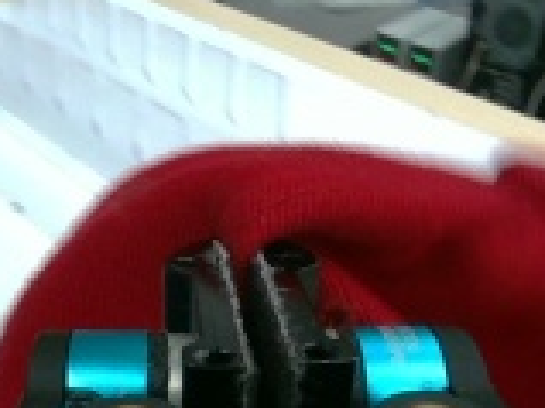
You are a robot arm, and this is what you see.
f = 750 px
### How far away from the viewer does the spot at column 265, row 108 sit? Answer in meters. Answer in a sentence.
The distance from the camera to the spot at column 265, row 108 is 0.398 m.

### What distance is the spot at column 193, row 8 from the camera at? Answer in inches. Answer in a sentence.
The spot at column 193, row 8 sits 27.5 in from the camera.

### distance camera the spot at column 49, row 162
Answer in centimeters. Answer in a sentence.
The camera is separated from the spot at column 49, row 162 by 43.8 cm.

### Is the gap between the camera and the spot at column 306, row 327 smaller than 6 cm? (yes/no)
no

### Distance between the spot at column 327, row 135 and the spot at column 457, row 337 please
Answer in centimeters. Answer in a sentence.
The direct distance between the spot at column 327, row 135 and the spot at column 457, row 337 works out to 38.6 cm.

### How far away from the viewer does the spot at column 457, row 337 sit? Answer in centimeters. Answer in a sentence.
In camera coordinates, the spot at column 457, row 337 has a depth of 8.6 cm.

